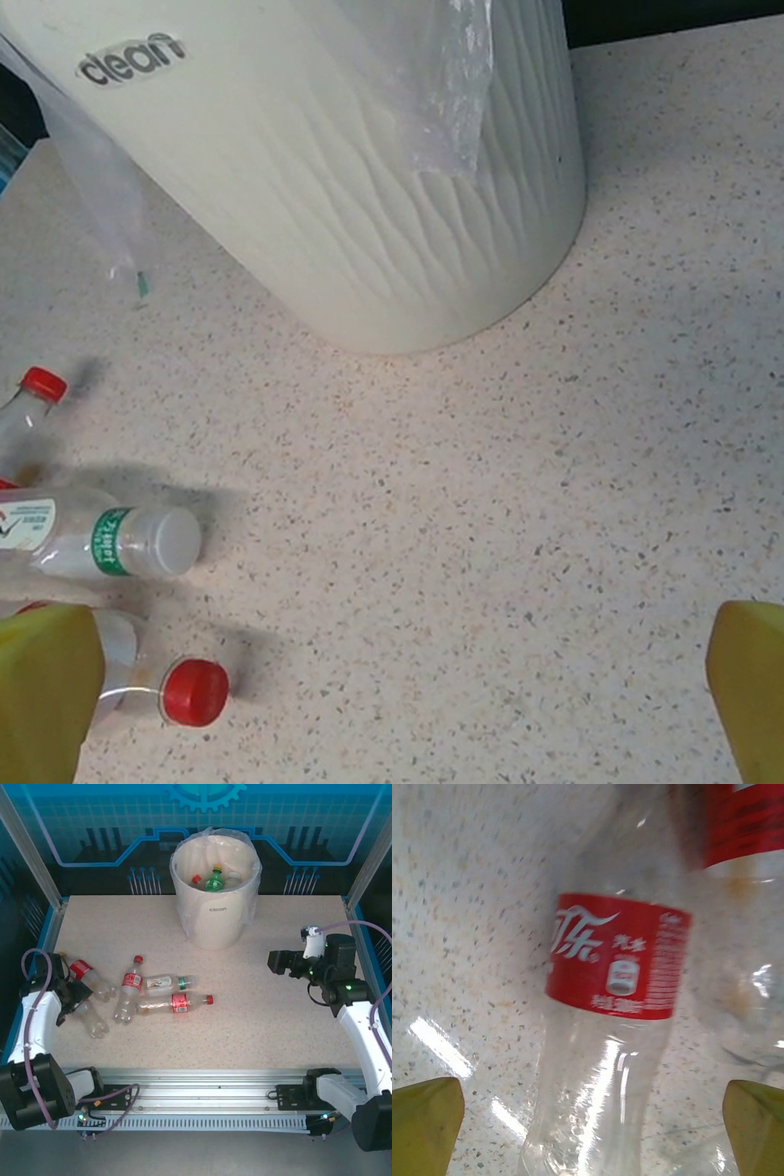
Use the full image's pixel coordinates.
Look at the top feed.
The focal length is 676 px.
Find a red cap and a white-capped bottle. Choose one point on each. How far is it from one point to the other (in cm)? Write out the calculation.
Red cap: at (195, 693), depth ≈ 31.8 cm
White-capped bottle: at (97, 540), depth ≈ 38.3 cm
Gap in the image plane ≈ 9.5 cm
Depth gap = 38.3 − 31.8 = 6.5 cm
Straight-line distance = √(gap in the image plane² + depth gap²) = √(9.5² + 6.5²) = 11.5 cm
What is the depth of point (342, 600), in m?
0.357
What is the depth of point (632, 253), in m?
0.391
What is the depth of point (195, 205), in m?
0.327
